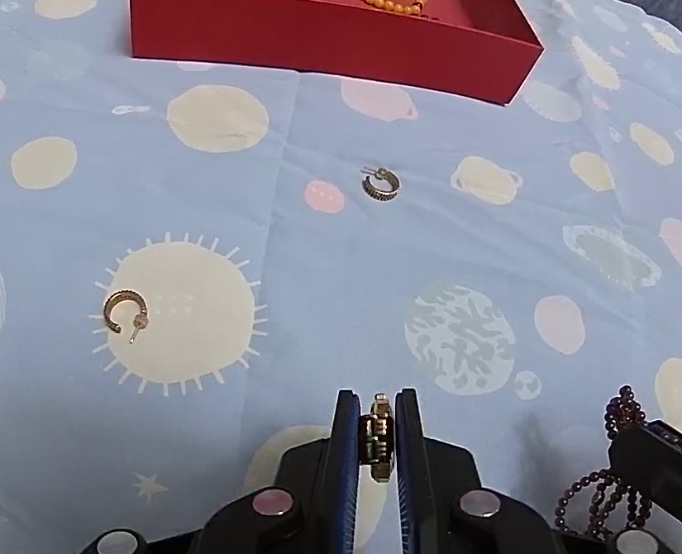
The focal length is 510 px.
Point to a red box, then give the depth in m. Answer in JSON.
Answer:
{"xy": [326, 45], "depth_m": 0.264}

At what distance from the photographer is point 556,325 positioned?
0.230m

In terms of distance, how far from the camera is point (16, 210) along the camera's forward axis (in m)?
0.195

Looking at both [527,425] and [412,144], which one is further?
[412,144]

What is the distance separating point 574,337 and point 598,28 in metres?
0.393

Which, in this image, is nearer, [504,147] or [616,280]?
[616,280]

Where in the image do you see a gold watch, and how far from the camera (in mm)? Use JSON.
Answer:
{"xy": [377, 438], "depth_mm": 118}

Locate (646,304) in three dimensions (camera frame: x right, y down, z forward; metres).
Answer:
(0.172, 0.016, 0.252)

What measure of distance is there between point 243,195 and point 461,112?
15.1 centimetres

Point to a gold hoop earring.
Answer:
(124, 308)

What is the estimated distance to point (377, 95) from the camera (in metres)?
0.283

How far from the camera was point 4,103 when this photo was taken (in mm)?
221

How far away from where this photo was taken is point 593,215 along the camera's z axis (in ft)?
0.911

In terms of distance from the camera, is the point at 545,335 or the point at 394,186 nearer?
the point at 545,335

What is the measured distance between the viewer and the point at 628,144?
1.092ft

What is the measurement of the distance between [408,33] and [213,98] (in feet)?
0.370

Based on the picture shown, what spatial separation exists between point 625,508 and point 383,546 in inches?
4.49

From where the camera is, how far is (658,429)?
148 mm

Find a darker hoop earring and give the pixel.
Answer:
(379, 185)

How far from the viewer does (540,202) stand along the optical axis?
0.887 ft

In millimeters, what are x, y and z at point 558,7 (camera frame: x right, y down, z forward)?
(207, -263, 413)
